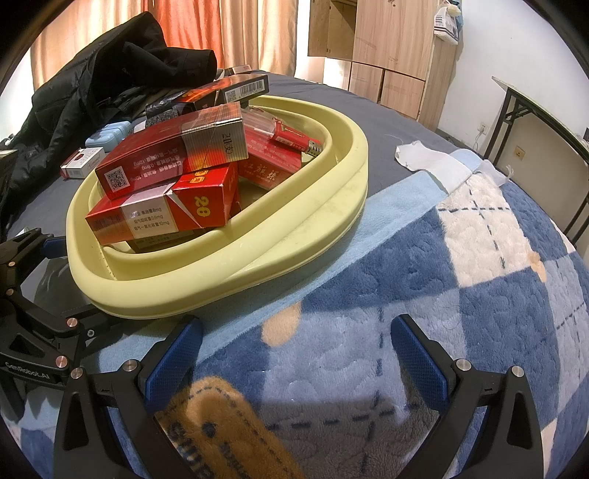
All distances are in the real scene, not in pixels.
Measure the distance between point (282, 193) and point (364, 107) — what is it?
264 millimetres

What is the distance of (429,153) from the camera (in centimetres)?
19.1

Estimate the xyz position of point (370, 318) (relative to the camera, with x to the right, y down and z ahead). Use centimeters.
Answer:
(3.6, 3.4, 10.2)

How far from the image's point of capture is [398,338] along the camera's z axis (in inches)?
3.54

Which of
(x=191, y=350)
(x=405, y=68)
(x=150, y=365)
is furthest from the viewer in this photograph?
(x=405, y=68)

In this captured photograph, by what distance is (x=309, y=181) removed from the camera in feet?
0.416

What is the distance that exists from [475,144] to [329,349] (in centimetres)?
199.0

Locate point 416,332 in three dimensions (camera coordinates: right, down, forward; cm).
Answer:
(5.1, 3.6, 8.2)

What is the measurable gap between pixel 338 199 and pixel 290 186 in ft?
0.096

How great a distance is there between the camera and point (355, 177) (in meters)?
0.113

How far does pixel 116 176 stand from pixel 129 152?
0.046 ft

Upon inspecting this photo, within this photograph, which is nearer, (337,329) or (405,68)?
(337,329)

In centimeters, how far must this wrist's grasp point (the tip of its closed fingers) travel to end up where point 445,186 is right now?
15.1

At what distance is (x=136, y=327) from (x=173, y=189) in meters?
0.072

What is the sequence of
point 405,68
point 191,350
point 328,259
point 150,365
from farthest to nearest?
1. point 405,68
2. point 328,259
3. point 191,350
4. point 150,365

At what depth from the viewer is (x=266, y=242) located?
8.7cm

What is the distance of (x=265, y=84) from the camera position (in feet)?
0.615

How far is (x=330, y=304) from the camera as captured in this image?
106mm

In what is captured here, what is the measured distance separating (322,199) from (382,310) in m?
0.060

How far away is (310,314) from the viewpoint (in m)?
0.103

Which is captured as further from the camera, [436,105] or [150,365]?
[436,105]

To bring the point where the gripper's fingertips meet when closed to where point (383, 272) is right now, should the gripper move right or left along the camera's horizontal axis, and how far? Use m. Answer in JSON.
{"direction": "right", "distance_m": 0.046}

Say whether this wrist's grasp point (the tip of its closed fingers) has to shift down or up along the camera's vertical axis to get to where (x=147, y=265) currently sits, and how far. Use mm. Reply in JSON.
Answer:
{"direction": "up", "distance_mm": 27}

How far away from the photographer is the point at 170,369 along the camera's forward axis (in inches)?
2.68

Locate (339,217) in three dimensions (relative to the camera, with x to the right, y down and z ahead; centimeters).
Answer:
(1.9, -1.2, 9.6)

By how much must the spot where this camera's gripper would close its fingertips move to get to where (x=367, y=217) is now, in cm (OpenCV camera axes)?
(4.4, -5.4, 1.0)
